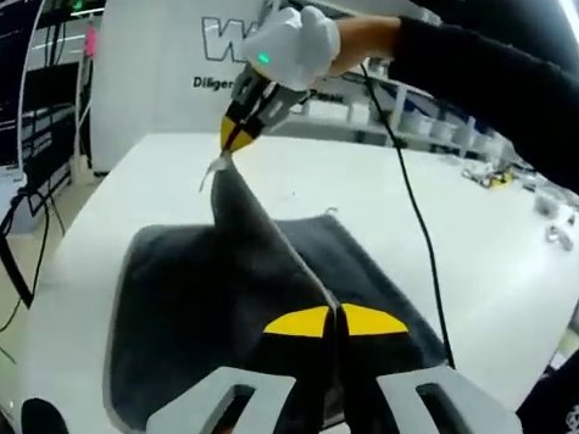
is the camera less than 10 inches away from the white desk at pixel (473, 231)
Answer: No
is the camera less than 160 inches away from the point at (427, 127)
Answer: Yes
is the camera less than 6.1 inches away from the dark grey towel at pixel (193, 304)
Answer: No
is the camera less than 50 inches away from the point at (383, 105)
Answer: No
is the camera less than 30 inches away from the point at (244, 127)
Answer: Yes
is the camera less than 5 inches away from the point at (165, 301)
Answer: No
